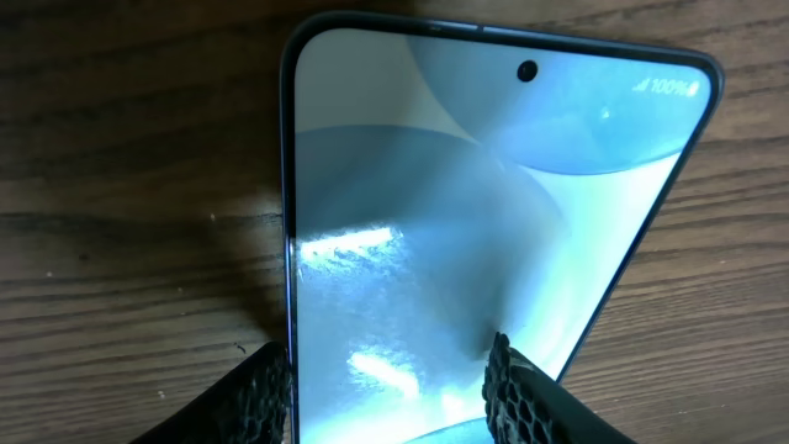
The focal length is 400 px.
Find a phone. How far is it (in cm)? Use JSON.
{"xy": [488, 142], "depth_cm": 6.9}
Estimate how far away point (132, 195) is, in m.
0.072
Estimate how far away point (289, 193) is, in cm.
7.2
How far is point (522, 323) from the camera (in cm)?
9.9
